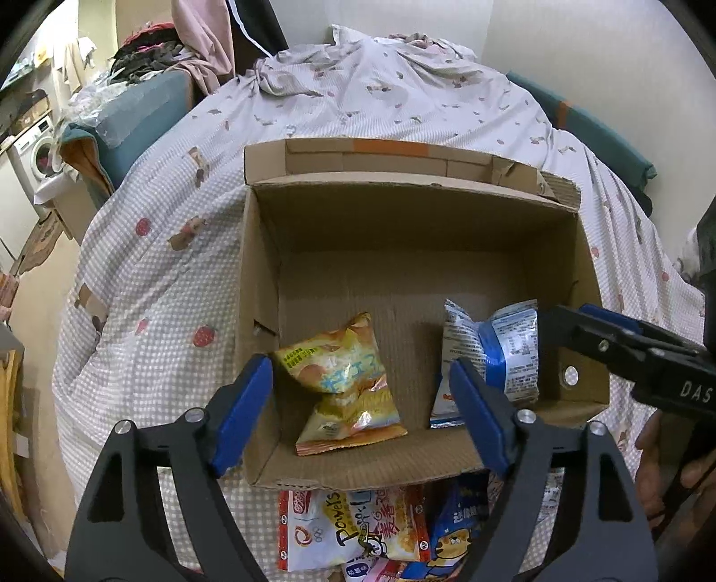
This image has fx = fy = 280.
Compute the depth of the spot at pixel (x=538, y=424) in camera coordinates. 6.4 cm
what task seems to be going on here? packing snacks into a box
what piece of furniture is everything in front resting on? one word bed
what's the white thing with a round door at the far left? a washing machine
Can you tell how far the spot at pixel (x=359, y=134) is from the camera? 49.9 cm
